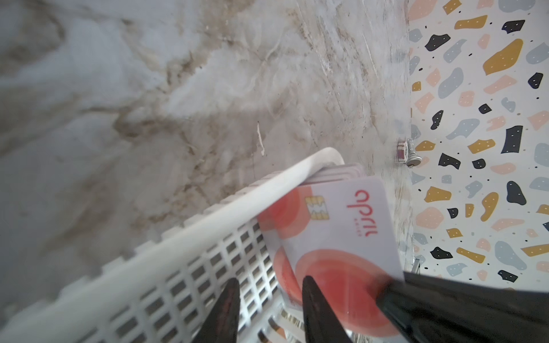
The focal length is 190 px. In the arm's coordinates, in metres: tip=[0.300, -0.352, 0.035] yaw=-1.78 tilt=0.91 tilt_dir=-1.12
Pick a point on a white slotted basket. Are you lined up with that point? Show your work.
White slotted basket: at (151, 298)
Spot straight below the gripper: (244, 278)
Offset right in the image ≈ -0.046 m
Offset up in the image ≈ 0.007 m, ignoring height (the point only appears below the landing spot because of the viewpoint)
Image right, in the arm's axes = (cos(yaw), sin(yaw)) = (cos(-1.78), sin(-1.78)) = (-0.208, -0.978)
Image up, in the arm's axes = (-sin(yaw), cos(yaw)) = (0.978, -0.208)
Move = offset right × image right + offset up × image up = -0.046 × (-0.208, -0.978) + 0.007 × (0.978, -0.208) = (0.016, 0.044) m
New position = tip + move = (0.300, -0.352) + (0.016, 0.044) = (0.316, -0.308) m
Distance to move = √(0.016² + 0.044²) = 0.047 m
Lined up (within 0.02 m)? 0.047 ≥ 0.02, so no
